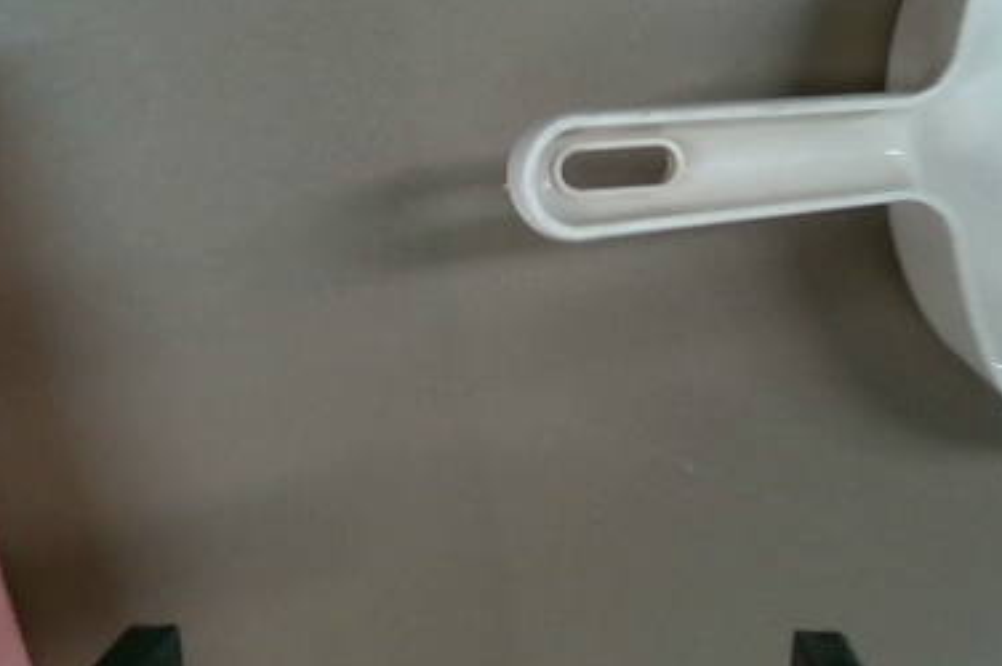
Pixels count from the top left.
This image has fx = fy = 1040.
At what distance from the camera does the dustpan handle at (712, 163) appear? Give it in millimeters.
around 265 millimeters
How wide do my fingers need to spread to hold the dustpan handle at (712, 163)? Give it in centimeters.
around 3.1 centimeters
